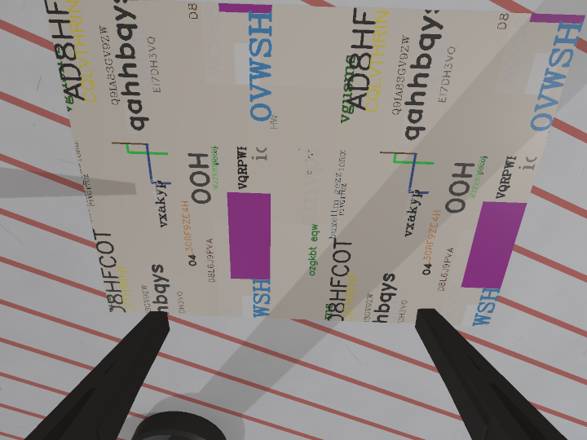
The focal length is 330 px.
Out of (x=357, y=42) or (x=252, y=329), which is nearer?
(x=357, y=42)

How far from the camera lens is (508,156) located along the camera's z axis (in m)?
0.21

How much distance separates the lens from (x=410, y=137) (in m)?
0.20

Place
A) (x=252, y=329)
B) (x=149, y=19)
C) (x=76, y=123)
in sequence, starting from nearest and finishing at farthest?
(x=149, y=19) < (x=76, y=123) < (x=252, y=329)

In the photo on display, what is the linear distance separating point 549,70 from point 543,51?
0.038 feet

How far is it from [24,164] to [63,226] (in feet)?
0.15

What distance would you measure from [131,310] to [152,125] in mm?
145

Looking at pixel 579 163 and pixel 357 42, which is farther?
pixel 579 163

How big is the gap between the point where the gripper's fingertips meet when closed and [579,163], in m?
0.22

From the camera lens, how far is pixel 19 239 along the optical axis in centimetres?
23.7

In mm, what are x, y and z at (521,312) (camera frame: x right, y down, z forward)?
(174, 71, 251)

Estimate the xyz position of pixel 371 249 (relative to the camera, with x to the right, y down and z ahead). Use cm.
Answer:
(5.5, 2.1, 23.4)

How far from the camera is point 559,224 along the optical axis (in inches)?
8.83

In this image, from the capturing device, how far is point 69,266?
244 mm

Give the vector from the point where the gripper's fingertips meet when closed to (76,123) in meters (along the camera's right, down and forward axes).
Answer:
(-0.136, -0.091, 0.103)

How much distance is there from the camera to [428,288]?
24.5 centimetres

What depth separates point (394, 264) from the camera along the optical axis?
23.8 centimetres

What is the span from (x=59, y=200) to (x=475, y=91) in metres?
0.28

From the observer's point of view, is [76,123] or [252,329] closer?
[76,123]

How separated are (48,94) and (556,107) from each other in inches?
12.07

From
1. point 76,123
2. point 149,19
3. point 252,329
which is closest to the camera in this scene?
point 149,19

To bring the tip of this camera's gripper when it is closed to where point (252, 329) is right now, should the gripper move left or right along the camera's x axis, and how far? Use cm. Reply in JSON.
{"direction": "left", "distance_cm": 3.3}

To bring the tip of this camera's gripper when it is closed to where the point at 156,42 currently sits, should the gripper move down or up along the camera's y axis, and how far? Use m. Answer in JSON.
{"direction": "up", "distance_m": 0.132}

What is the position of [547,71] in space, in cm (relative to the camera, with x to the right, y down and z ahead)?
(14.7, -8.6, 19.0)

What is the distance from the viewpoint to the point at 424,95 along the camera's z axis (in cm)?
19.6

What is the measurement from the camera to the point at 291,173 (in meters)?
0.21

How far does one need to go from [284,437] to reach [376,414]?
0.291 ft
